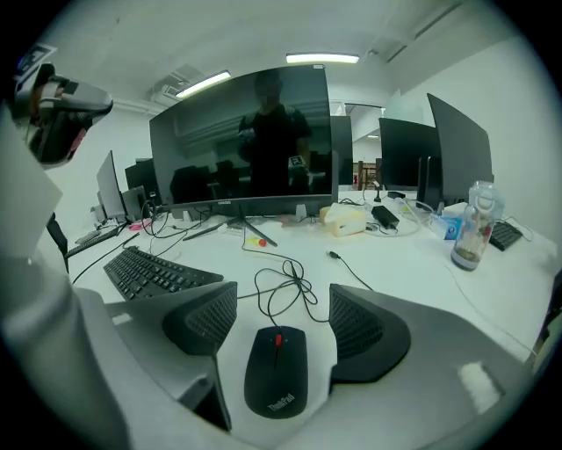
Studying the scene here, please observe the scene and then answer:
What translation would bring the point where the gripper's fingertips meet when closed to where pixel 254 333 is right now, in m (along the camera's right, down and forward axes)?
(-0.028, 0.090, 0.028)

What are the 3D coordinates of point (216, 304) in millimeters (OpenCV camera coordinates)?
(-37, 48, 63)

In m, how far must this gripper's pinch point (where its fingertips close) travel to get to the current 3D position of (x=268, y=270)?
0.150

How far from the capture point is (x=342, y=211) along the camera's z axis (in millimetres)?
356

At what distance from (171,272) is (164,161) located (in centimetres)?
40.0

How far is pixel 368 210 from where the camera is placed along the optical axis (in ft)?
1.693

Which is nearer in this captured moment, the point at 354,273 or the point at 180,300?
the point at 180,300

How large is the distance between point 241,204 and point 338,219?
0.276m

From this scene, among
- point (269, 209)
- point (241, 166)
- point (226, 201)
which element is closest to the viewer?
point (241, 166)

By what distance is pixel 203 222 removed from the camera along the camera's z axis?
51.8 cm

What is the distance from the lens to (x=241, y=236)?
0.389 m

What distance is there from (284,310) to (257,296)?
0.049 meters

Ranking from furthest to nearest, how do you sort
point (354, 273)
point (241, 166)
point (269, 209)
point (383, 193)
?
point (383, 193) → point (269, 209) → point (241, 166) → point (354, 273)

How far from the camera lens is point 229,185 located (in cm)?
36.2

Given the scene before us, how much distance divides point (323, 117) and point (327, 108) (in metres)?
0.025

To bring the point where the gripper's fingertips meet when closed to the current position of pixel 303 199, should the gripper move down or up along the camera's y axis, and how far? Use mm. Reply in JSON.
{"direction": "up", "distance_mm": 111}

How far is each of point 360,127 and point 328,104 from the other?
2.978 metres

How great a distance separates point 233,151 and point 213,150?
6.3 centimetres

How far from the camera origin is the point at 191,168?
1.161 ft

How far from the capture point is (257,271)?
0.814 feet

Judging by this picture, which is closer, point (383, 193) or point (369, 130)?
point (383, 193)

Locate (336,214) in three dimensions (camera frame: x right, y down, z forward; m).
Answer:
(0.151, -0.015, 0.350)

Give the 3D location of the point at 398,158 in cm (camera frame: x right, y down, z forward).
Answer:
(60.8, -32.4, 52.3)

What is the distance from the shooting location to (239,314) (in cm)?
16.2

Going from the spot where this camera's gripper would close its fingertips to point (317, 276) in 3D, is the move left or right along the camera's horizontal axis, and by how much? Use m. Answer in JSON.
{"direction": "right", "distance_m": 0.071}

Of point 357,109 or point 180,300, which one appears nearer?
point 180,300

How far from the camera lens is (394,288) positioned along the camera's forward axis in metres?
0.168
